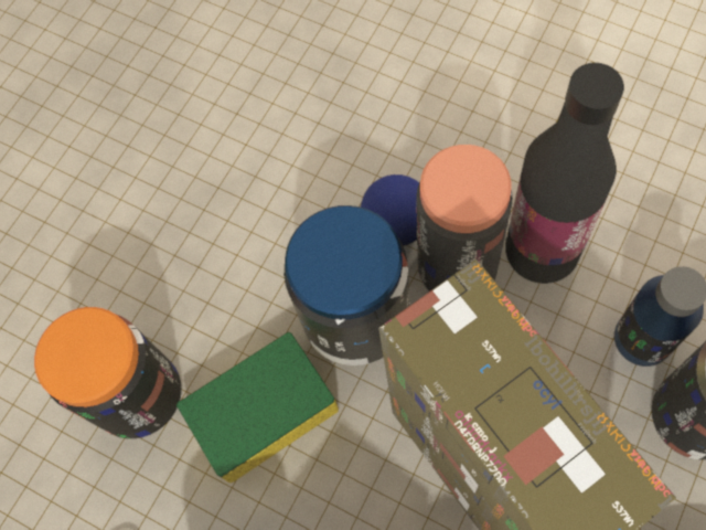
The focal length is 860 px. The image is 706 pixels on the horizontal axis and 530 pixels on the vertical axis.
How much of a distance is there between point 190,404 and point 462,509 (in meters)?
0.208

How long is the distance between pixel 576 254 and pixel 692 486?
0.606 ft

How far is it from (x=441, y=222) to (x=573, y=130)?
0.331ft

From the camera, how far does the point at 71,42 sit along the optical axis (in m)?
0.789

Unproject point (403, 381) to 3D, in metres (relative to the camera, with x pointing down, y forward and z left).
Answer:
(0.066, 0.486, -0.029)

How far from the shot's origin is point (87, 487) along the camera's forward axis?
63.9cm

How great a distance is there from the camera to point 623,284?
2.180 ft

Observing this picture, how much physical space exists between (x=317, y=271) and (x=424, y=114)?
0.235m

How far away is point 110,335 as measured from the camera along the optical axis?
1.827ft

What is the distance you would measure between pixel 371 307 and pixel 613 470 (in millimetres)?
195

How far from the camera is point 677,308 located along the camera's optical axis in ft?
1.773

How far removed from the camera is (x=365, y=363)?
650 mm

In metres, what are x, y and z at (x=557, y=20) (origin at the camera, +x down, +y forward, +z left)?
(-0.218, 0.760, -0.183)

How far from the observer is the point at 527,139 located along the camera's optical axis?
2.356ft

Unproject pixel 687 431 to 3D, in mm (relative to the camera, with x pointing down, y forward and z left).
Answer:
(111, 563, -223)

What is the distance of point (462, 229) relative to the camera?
540mm

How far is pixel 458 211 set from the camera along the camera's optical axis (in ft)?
1.761

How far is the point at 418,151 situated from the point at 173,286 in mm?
230
